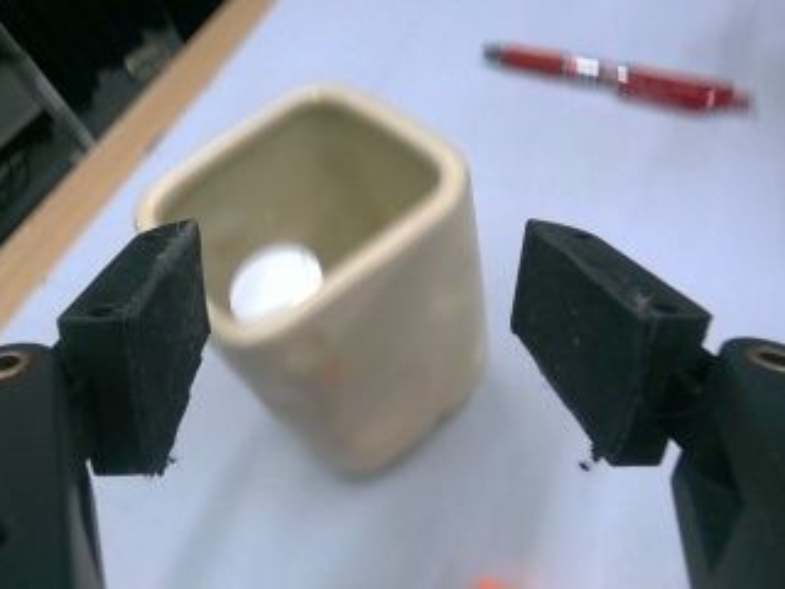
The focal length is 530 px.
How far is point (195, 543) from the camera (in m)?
0.208
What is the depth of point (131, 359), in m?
0.076
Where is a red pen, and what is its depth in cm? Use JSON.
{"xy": [675, 92], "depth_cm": 26.6}
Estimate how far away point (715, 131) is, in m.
0.255
